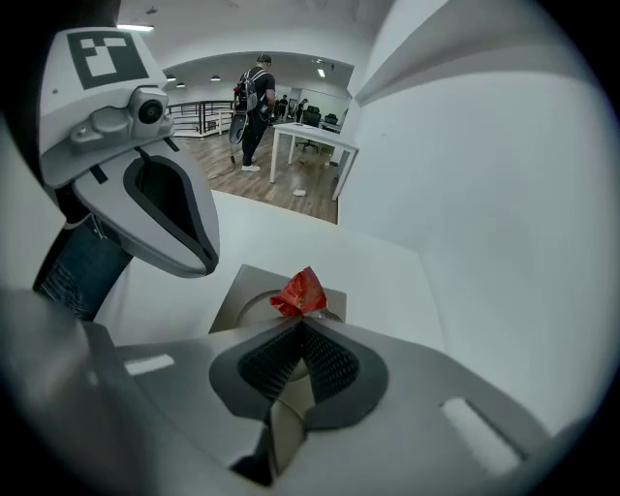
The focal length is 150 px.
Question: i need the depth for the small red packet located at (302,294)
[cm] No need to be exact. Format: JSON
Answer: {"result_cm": 12}

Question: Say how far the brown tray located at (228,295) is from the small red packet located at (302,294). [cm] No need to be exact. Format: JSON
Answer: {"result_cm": 7}

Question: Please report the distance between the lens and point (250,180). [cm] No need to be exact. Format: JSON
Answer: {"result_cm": 195}

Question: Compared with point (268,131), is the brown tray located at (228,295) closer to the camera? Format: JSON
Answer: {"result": true}

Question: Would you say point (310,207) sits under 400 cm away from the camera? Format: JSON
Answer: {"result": true}

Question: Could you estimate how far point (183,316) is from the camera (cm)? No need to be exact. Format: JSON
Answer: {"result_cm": 15}

